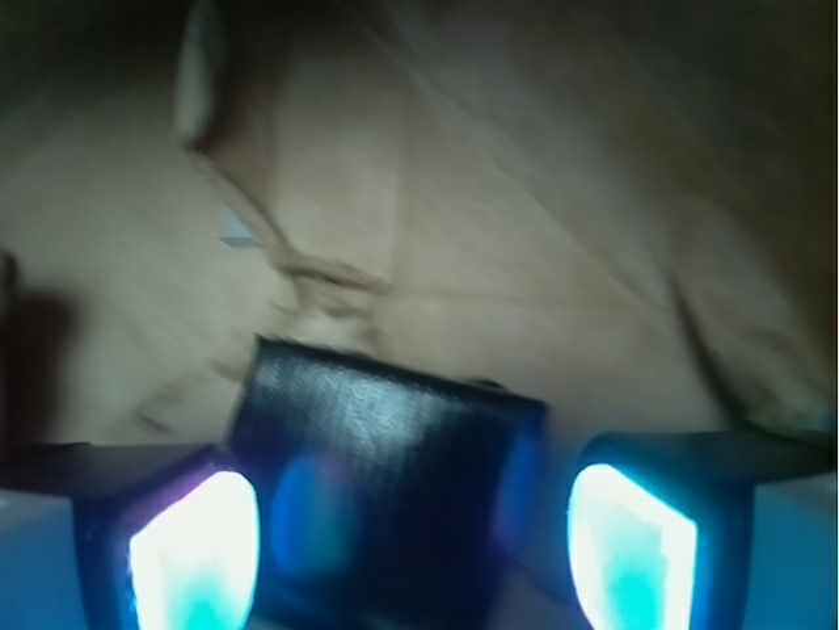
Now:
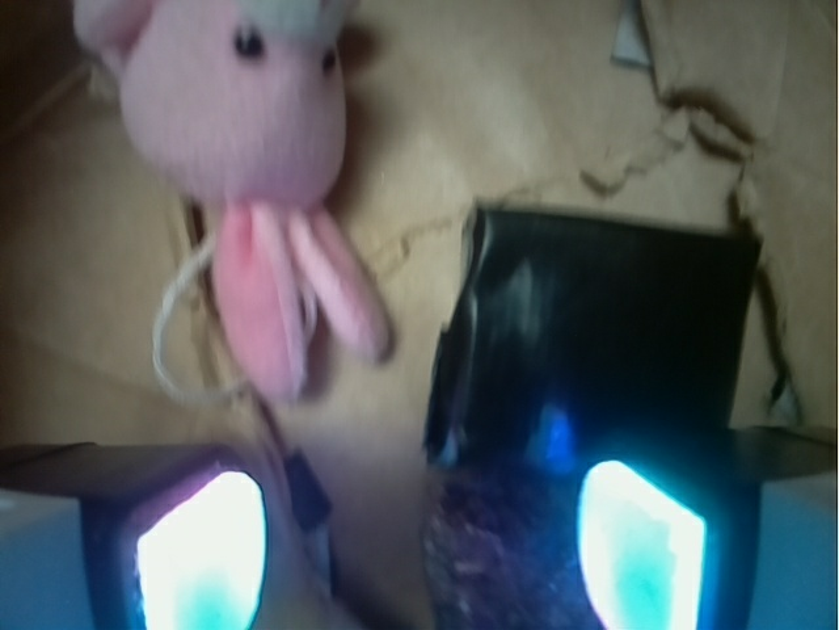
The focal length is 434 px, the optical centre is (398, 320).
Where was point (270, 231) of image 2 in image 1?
out of view
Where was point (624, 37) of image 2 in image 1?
[227, 219]
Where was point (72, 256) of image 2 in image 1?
out of view
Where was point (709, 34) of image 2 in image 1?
[314, 187]
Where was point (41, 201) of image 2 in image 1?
out of view
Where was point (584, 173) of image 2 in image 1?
[212, 362]
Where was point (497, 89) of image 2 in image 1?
[115, 299]
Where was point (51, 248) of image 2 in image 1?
out of view
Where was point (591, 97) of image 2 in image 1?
[208, 284]
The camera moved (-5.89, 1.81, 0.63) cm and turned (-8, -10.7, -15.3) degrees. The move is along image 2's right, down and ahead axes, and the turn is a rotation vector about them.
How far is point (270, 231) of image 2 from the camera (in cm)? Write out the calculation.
Match in image 1: out of view, so can't triangulate
Estimated depth ≈ 7.1 cm
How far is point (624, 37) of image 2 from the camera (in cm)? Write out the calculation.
Match in image 1: (227, 219)
Lens distortion: too large to triangulate
Estimated depth ≈ 8.7 cm
